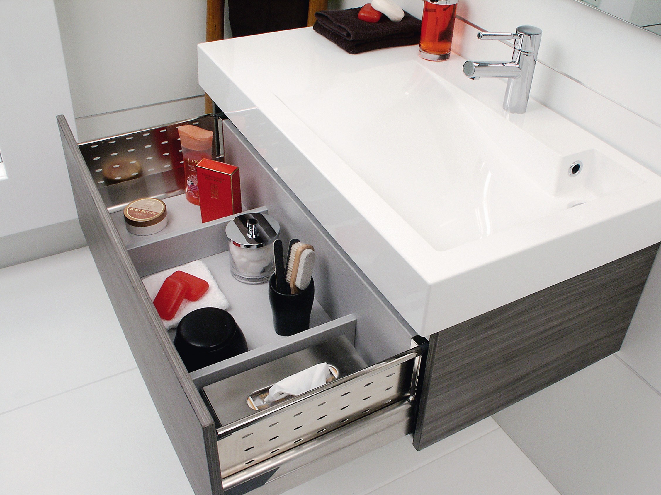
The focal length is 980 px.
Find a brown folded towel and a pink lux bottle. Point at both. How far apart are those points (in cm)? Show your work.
Brown folded towel: pixel (365, 31), depth ≈ 181.3 cm
Pink lux bottle: pixel (194, 155), depth ≈ 192.2 cm
Gap across the image ≈ 40.2 cm
Depth gap = 192.2 - 181.3 = 10.9 cm
Total distance = √(gap across the image² + depth gap²) = √(40.2² + 10.9²) = 41.7 cm
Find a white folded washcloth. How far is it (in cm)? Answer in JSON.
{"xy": [187, 304], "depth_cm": 172.9}
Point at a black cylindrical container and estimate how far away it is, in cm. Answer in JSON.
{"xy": [208, 338], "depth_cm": 159.8}
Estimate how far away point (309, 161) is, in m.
1.539
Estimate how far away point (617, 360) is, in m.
1.738
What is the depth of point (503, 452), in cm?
209.9
